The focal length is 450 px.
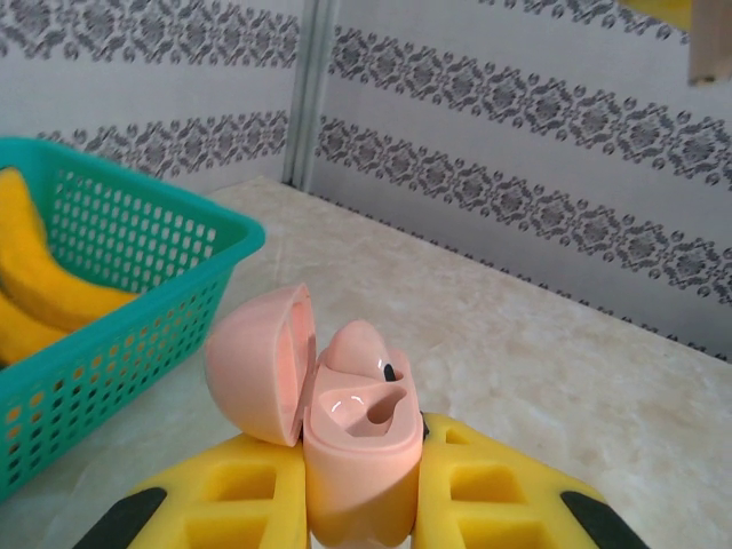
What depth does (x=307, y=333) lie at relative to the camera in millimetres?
100

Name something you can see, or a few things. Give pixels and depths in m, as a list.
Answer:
- pink charging case [355,446]: 0.068 m
- well [372,411]: 0.085 m

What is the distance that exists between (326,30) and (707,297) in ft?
2.111

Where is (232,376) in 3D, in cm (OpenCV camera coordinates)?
(-2.0, 1.5, 7.0)

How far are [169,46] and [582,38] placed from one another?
0.484 meters

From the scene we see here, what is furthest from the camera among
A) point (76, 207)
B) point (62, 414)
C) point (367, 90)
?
point (367, 90)

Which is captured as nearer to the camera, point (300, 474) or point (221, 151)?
point (300, 474)

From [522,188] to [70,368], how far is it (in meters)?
0.587

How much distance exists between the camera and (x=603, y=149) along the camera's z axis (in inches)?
22.52

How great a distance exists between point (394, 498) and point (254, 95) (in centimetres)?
66.2

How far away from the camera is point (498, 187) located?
25.62 inches

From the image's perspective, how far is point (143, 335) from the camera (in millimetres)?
258

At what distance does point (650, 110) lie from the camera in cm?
53.5

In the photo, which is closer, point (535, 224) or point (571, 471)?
point (571, 471)

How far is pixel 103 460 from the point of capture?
0.862ft

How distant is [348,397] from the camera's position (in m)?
0.084

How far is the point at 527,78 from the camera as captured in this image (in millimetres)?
583

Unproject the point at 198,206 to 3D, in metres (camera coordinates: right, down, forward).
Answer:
(-0.122, -0.055, 0.343)
